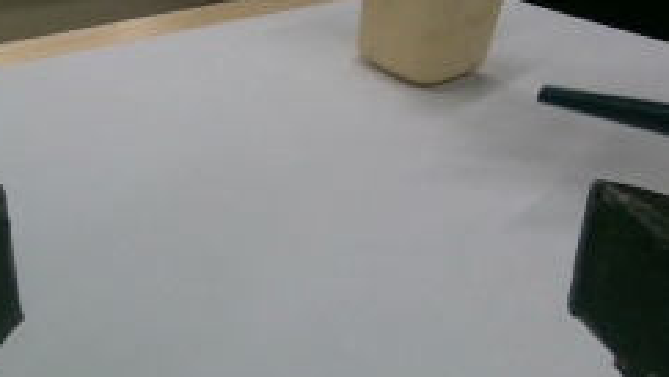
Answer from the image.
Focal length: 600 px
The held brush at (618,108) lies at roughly 34 centimeters from the camera.
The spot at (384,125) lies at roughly 39 centimeters from the camera.
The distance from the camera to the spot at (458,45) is 44 centimeters.
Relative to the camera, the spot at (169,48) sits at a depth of 46 centimeters.
